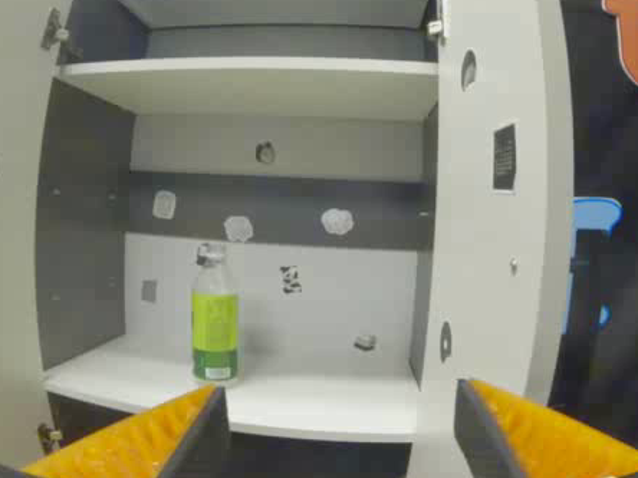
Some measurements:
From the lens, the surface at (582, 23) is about 75.6 cm away.
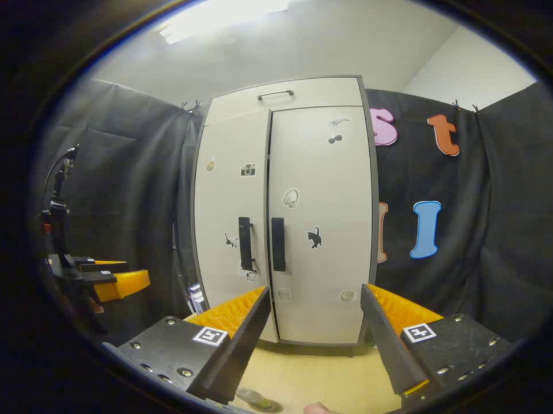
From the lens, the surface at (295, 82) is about 48.3 cm away.
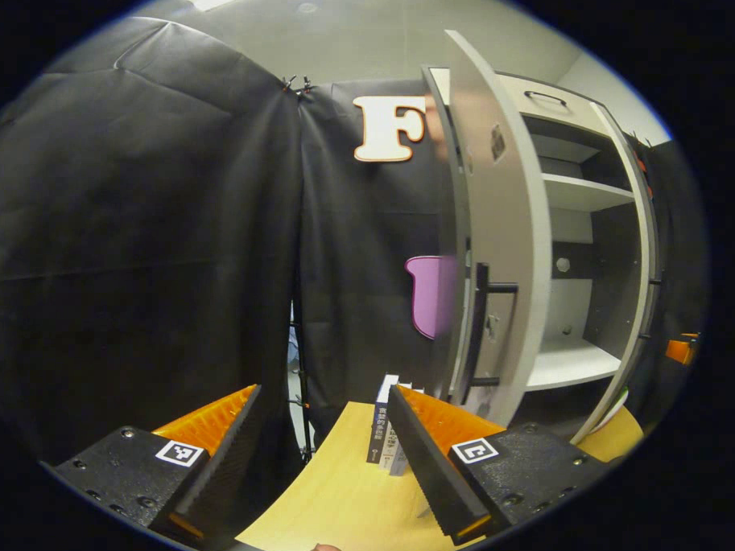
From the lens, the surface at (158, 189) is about 28.1 cm away.
